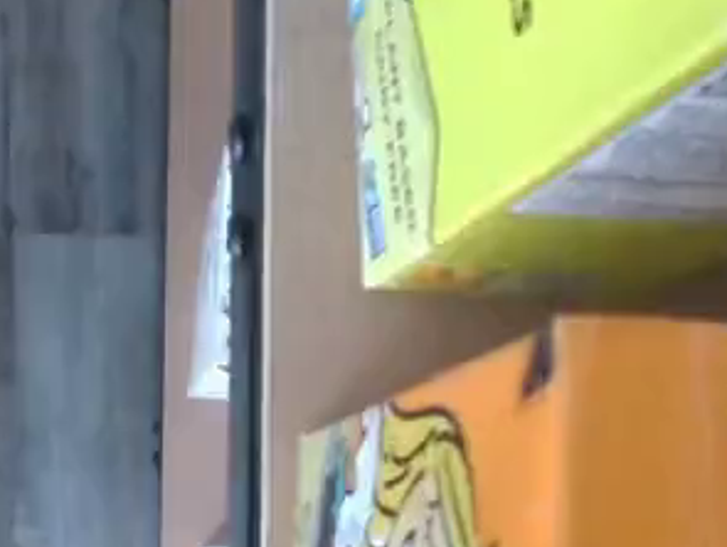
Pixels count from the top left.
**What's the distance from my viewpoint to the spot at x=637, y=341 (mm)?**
Somewhere near 122 millimetres.

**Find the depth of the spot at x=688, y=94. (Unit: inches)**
That's 6.0 inches.

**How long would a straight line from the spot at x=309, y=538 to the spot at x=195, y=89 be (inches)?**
Straight line: 28.7 inches.

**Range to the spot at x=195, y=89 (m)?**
Somewhere near 0.946 metres.

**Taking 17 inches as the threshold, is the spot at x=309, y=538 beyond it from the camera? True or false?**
False.

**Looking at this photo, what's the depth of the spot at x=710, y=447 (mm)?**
Depth: 122 millimetres.

